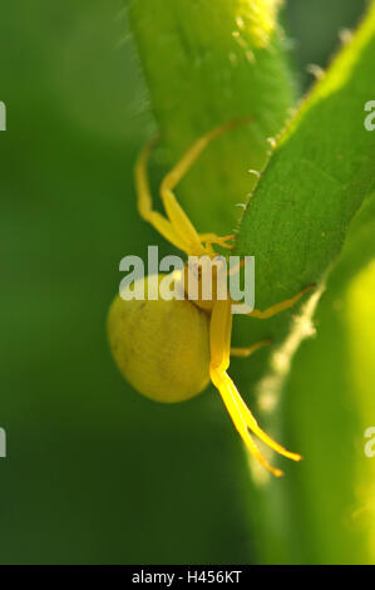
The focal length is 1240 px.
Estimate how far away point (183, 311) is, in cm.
7.9
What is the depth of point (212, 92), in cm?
6.8
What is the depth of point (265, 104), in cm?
6.9
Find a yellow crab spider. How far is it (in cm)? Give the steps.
Position in the image: (186, 324)
Edge pixels: (148, 143), (271, 472)
Apparent size = sqrt((271 - 148)**2 + (472 - 143)**2) = 351 px
Physical size ~ 2.2 cm
Depth = focal length * physical size / apparent size = 1240 * 2.2 / 351 = 7.8 cm
